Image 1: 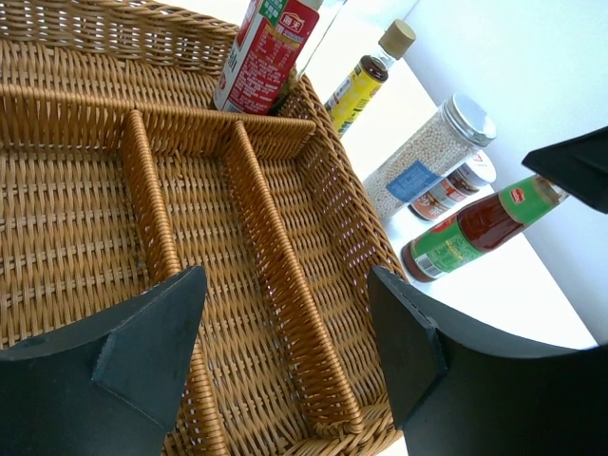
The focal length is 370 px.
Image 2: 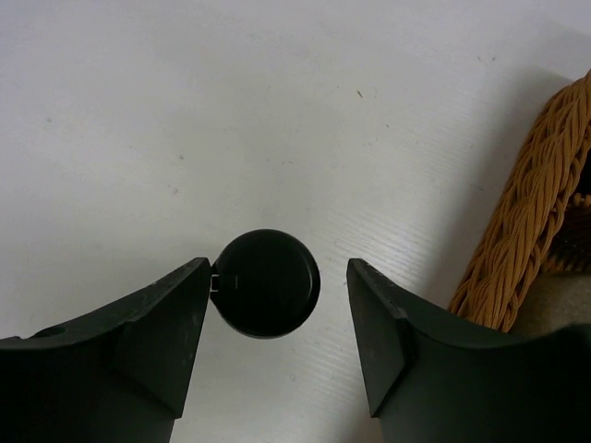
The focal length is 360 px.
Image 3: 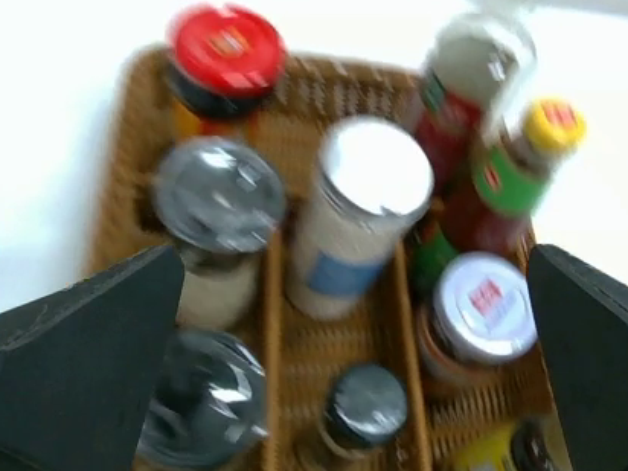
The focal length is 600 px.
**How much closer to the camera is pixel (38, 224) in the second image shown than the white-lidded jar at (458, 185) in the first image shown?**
200 mm

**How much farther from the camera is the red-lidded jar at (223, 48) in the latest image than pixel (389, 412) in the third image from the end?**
93 mm

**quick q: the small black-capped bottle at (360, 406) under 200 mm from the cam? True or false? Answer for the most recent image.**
false

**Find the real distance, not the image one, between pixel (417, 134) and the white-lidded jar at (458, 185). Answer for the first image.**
105 mm

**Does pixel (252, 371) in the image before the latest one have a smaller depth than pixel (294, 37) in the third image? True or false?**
true

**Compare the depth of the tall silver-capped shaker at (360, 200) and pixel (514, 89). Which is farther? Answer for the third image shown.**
pixel (514, 89)

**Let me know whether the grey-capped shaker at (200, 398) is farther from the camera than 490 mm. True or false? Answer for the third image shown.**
false

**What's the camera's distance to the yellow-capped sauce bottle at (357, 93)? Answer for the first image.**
404 mm

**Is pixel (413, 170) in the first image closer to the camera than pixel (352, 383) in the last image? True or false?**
false

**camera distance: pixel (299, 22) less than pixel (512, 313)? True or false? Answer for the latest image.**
false

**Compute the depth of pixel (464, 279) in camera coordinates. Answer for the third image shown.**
347 mm

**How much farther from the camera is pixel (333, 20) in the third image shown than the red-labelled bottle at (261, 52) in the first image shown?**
300 mm

